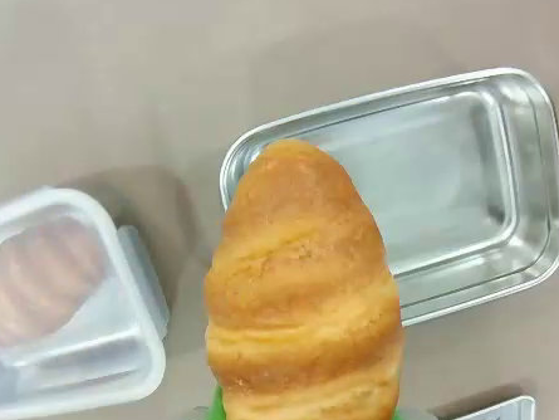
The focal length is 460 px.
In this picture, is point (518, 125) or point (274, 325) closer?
point (274, 325)

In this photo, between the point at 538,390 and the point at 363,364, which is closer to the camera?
the point at 363,364

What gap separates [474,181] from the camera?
0.28 metres

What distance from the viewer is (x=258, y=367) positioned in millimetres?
95

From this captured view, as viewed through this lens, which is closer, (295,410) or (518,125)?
(295,410)

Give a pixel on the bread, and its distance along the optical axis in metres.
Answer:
[303,347], 0.094 metres

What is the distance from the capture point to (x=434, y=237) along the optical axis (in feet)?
0.94

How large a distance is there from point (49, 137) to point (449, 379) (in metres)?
0.34

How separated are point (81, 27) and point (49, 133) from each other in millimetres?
73

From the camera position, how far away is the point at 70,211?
0.23 metres

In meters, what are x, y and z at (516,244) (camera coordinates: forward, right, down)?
(0.265, 0.152, 0.020)

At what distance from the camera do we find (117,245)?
228 millimetres

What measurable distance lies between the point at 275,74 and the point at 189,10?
6.7 centimetres

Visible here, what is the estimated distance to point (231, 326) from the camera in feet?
0.33

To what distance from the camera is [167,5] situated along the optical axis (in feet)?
0.84

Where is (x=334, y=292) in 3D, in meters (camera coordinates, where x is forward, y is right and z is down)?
(0.096, 0.012, 0.017)

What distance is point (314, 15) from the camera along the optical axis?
25.8 cm

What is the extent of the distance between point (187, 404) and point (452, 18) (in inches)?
13.00
